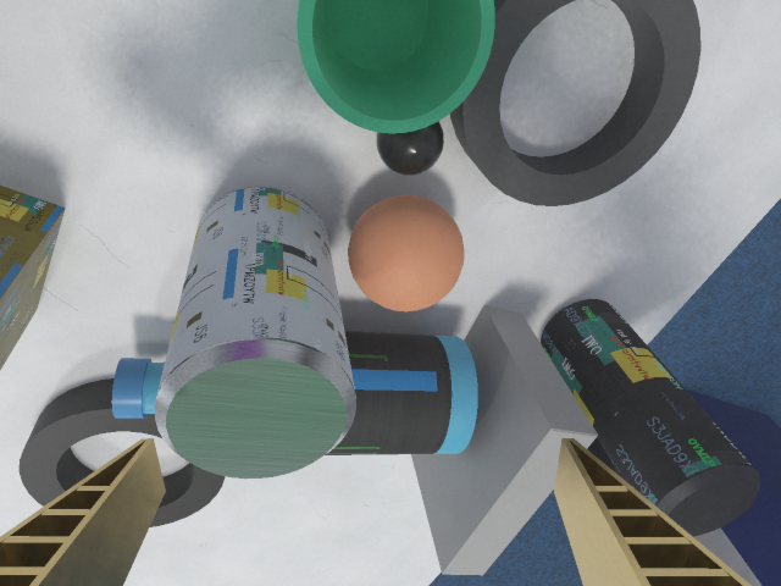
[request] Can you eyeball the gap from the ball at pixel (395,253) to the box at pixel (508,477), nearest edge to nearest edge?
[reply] 5 cm
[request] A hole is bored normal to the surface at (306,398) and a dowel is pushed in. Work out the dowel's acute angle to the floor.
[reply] 90°
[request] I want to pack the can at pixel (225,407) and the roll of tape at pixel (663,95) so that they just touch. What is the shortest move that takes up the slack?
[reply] 8 cm
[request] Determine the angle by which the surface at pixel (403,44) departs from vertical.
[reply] 90°
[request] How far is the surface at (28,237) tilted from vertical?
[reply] 0°
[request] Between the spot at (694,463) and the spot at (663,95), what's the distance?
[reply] 17 cm
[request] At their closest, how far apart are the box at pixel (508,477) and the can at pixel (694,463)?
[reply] 2 cm
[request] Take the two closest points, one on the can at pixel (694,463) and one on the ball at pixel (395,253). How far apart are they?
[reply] 10 cm
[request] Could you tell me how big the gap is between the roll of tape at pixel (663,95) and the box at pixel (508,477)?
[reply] 8 cm
